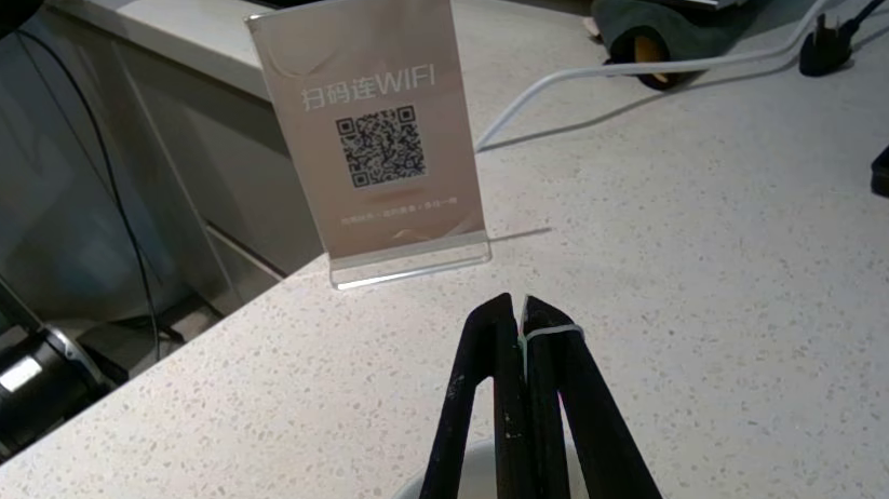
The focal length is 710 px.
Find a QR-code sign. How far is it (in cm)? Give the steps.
Location: (382, 145)
Edge pixels: (344, 154), (419, 139)
Span in pixels = sqrt((419 - 344)^2 + (154 - 139)^2) = 76 px
Physical span: about 4.1 cm
Depth = focal length * physical span / span in pixels = 710 * 4.1 / 76 = 38.3 cm
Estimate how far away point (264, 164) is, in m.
0.88
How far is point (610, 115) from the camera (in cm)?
50.5
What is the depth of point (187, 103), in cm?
92.9
